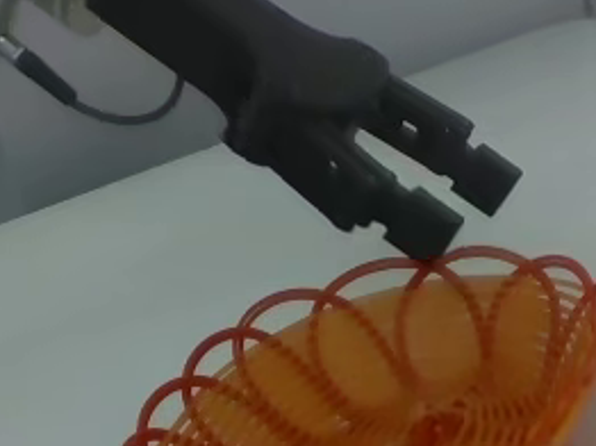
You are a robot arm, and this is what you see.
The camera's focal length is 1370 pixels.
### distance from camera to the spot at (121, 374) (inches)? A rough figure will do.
23 inches

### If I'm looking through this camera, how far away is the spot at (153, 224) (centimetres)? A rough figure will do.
75 centimetres

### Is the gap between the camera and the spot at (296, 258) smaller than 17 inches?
no

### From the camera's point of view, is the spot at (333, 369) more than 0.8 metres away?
no

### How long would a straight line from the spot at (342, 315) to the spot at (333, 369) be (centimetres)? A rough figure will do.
2 centimetres

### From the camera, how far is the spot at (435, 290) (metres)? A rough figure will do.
0.47 metres

